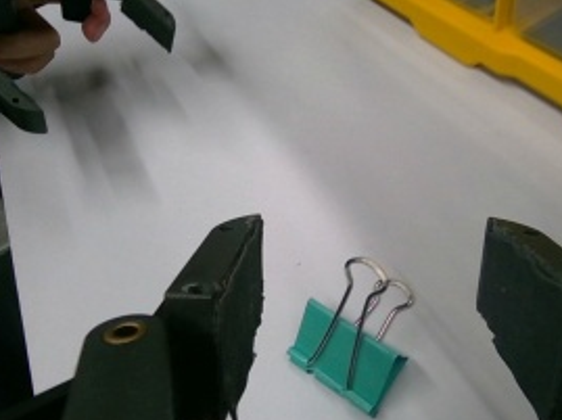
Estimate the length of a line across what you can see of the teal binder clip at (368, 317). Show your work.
True span: about 5.5 cm
Opposite edges: (324, 384), (394, 280)
Span in the image = sqrt((394 - 324)^2 + (384 - 280)^2) = 125 px
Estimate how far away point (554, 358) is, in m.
0.07
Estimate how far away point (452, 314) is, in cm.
18.9
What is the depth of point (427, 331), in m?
0.19
